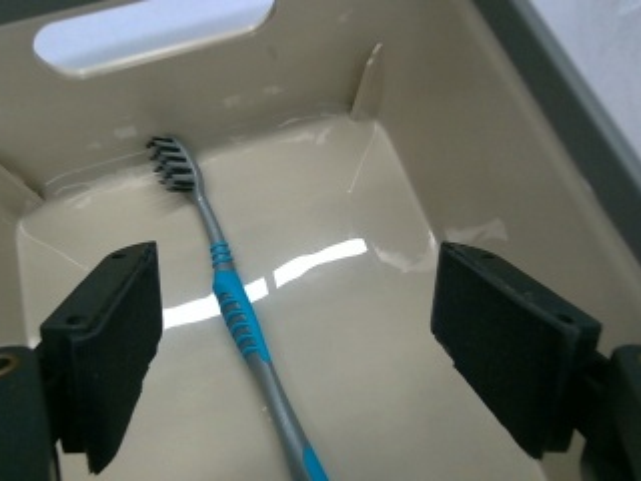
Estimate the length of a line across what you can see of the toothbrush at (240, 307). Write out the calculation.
Actual size ≈ 1.2 cm
Endpoints: (222, 316), (252, 303)
Size in pixels = √((252 − 222)² + (316 − 303)²) = 33 px
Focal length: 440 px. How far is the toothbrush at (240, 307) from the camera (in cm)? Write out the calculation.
Depth = focal length × actual size / size in pixels = 440 × 1.2 / 33 = 16.0 cm
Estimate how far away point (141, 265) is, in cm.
8.8
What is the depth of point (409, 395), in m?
0.163
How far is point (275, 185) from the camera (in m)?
0.193
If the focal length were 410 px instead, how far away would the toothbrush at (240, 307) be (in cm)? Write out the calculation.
Depth = focal length × actual size / size in pixels = 410 × 1.2 / 33 = 14.9 cm
